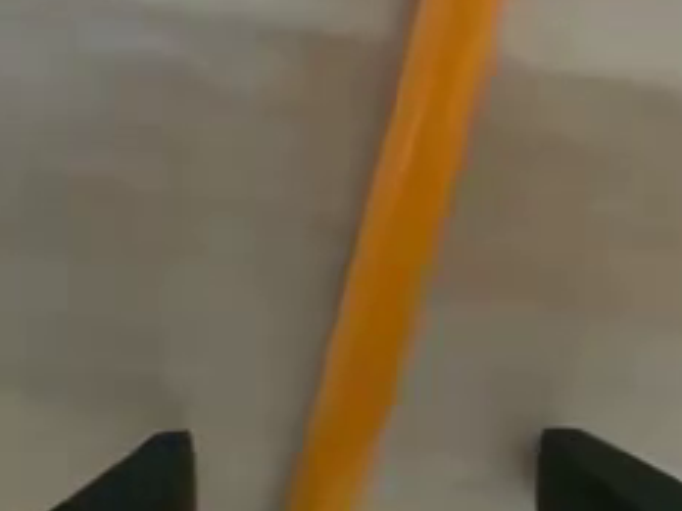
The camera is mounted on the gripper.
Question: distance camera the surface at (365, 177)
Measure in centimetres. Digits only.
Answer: 9.8

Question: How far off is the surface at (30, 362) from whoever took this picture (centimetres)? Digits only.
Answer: 10.0

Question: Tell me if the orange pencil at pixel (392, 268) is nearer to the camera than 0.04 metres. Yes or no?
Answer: no

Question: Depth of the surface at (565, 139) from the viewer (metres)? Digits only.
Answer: 0.099

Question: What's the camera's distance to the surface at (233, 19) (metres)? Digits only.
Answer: 0.093

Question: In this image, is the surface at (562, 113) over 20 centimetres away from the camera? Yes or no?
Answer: no

